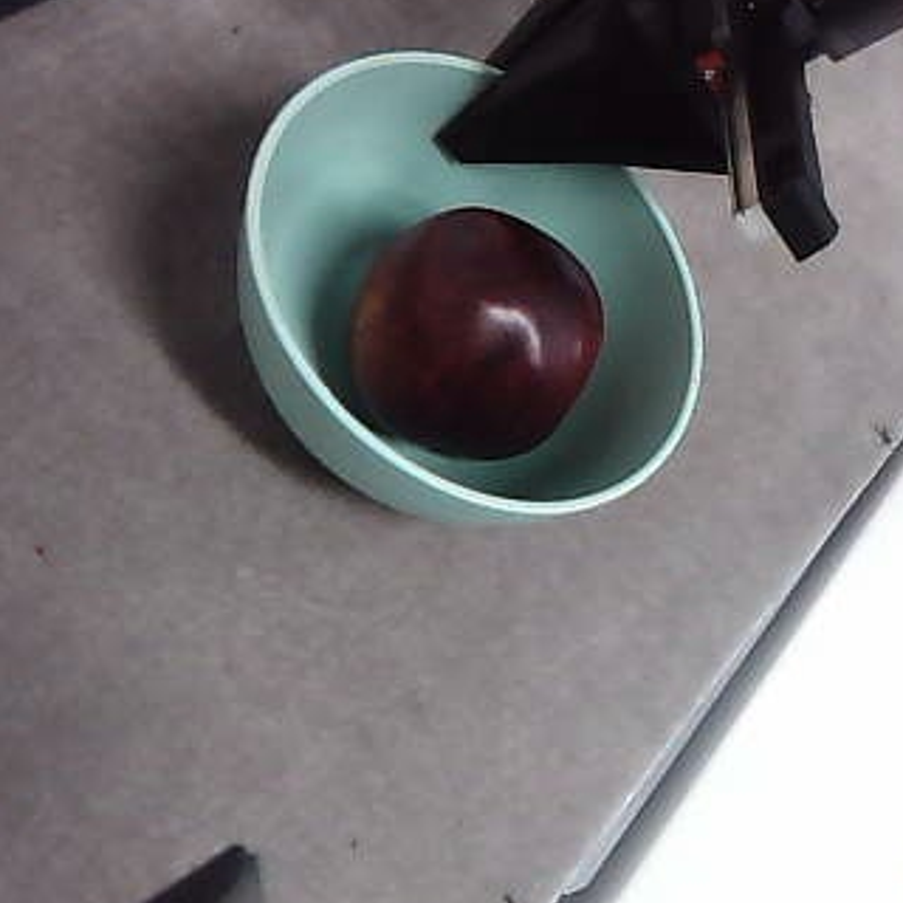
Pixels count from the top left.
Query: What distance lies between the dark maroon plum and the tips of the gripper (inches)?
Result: 7.9 inches
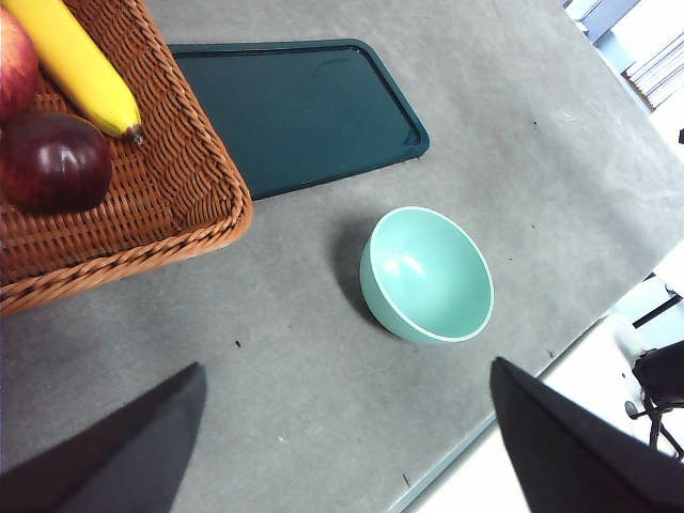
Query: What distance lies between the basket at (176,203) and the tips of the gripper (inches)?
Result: 10.8 inches
